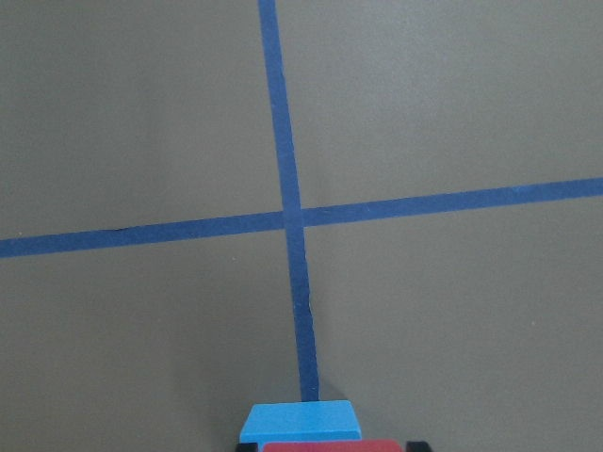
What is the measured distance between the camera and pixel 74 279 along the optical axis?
23.3 centimetres

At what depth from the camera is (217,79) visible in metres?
0.246

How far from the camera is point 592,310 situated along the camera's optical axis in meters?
0.230

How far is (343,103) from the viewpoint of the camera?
24.4 centimetres

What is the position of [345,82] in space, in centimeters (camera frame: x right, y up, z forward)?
(2.5, 8.2, 24.5)

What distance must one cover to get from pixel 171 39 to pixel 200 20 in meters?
0.019

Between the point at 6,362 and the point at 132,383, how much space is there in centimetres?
6.8

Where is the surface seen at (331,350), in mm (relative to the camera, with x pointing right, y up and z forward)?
(15, -64, 228)

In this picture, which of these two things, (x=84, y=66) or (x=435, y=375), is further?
(x=84, y=66)

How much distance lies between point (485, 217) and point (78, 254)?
0.220 metres

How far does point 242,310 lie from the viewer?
0.231 m

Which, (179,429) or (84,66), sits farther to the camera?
(84,66)

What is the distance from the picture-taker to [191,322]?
9.05 inches

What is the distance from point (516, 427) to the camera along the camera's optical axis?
0.731 feet

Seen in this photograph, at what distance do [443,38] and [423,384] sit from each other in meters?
0.191

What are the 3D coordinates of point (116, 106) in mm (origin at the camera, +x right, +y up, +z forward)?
(-103, 68, 244)

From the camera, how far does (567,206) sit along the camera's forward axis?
0.777ft

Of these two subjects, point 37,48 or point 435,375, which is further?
point 37,48

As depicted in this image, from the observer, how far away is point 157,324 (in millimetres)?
230

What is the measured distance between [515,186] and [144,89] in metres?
0.212

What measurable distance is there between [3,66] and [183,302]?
6.70 inches
